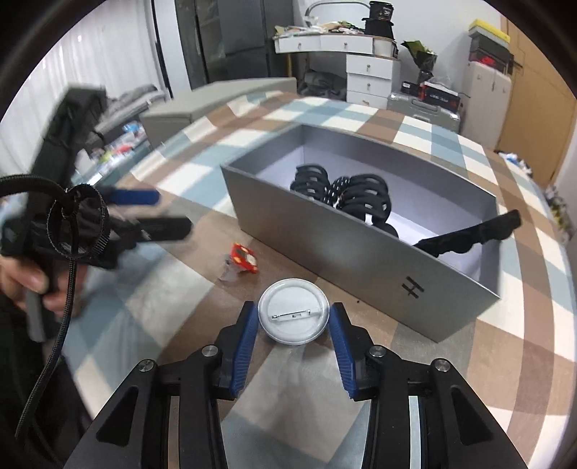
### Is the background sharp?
No, it's slightly blurred

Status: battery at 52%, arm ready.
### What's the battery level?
52%

### Tell me the distance between the spot at column 468, row 234 and the spot at column 216, row 97. In centimeters, please. Roughly is fine.
56 cm.

### distance the grey box at column 324, row 249 and the white round pin badge at column 293, row 317
In centimeters, please. Roughly is fine.
4 cm.

### Tell me how far into the scene the spot at column 216, row 97 sits, measured from the camera. In centimeters, please. Roughly is fine.
42 cm.

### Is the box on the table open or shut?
The box is open at the top.

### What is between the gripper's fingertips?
A round white pin badge, back side up

